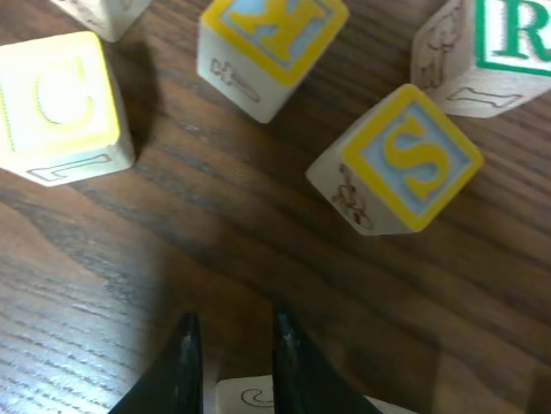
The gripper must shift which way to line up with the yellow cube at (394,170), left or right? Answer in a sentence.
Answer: In the photo, the yellow cube at (394,170) is found to the right of the gripper.
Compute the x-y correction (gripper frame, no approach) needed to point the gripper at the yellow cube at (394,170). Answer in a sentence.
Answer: The in-plane displacement from the gripper axis to the yellow cube at (394,170) amounts to 4.4 cm right and 3.9 cm up.
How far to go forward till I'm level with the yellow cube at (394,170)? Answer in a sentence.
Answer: The forward distance from the fingertips along the tool axis to the yellow cube at (394,170) is 1.9 cm.
